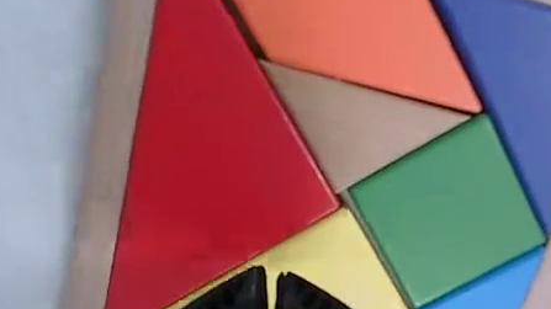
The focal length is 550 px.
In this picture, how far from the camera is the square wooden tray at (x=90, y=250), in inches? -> 5.3 inches
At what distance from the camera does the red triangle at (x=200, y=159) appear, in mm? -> 127 millimeters
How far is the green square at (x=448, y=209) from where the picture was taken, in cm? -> 12.8 centimeters
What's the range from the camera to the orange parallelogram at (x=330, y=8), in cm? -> 11.8 centimeters
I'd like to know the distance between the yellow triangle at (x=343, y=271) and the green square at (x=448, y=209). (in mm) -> 29 millimeters
